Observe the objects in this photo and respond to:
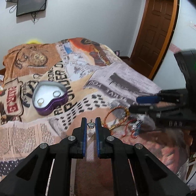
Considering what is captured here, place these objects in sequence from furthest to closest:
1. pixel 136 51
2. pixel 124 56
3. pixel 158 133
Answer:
pixel 124 56 → pixel 136 51 → pixel 158 133

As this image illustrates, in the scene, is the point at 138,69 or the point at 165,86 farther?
the point at 138,69

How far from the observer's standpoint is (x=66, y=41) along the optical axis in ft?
2.139

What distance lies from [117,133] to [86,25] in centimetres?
153.2

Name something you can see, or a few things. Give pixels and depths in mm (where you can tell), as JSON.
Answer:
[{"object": "wooden door", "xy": [154, 34], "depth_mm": 1245}, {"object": "bracelet", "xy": [115, 117]}, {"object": "small silver crown-shaped ring", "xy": [91, 124]}, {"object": "purple heart-shaped tin", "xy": [49, 96], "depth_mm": 221}]

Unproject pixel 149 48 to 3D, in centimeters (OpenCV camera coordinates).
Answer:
(108.2, -101.5, 148.7)

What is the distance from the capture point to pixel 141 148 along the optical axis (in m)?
0.063

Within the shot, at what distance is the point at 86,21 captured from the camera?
1.048 m

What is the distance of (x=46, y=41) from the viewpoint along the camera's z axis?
3.243 feet

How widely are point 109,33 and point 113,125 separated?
5.754 feet

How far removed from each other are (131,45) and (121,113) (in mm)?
2252

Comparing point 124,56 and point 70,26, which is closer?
point 70,26

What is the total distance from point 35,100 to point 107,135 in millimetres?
210

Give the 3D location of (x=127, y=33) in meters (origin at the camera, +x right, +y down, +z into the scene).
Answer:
(0.646, -1.363, 1.562)

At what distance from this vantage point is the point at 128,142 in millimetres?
142

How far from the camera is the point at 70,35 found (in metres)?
1.118

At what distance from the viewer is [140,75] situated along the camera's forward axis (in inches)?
15.15

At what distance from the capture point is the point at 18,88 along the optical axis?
0.716ft
